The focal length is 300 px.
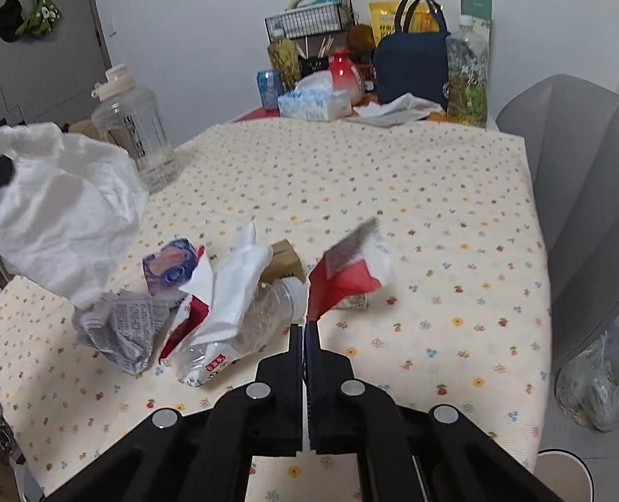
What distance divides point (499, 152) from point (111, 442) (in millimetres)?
604

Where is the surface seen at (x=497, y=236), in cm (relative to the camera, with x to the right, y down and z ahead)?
(18.8, -1.5, 25.9)

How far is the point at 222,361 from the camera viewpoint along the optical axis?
16.9 centimetres

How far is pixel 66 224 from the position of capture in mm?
141

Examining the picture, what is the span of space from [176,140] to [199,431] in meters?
1.682

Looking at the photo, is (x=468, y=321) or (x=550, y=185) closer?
(x=468, y=321)

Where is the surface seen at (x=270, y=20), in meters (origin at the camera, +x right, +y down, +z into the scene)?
(-0.118, -0.751, 0.763)

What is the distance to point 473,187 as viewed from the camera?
1.088ft

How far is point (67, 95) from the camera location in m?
1.126

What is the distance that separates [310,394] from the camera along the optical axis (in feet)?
0.266

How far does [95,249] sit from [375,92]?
796 mm

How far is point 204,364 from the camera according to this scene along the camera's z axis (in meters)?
0.165

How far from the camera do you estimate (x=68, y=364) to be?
203 mm

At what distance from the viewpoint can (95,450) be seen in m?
0.141

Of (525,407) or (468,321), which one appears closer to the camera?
(525,407)

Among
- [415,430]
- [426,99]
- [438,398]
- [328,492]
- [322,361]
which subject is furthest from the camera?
[426,99]

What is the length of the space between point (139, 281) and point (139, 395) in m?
0.138

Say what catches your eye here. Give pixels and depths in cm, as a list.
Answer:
- limp white bag (58,210): 13.7 cm
- featherlight red wrapper (342,279): 15.9 cm
- dotted counter (446,221): 28.8 cm
